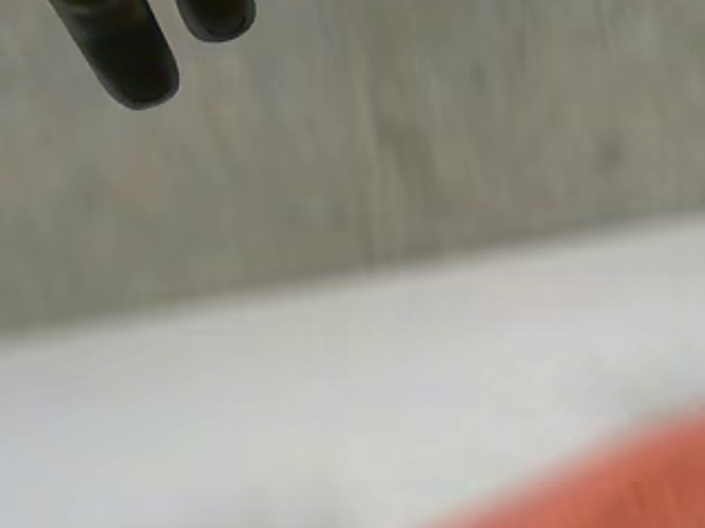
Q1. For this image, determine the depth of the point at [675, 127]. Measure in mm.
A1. Around 739 mm

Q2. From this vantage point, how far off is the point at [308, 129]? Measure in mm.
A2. Around 683 mm

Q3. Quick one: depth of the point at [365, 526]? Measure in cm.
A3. Around 36.9 cm

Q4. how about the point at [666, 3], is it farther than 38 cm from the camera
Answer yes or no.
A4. Yes

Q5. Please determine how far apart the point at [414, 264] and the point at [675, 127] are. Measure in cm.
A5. Around 26.1 cm

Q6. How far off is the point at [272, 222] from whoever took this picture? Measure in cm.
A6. Around 69.5 cm

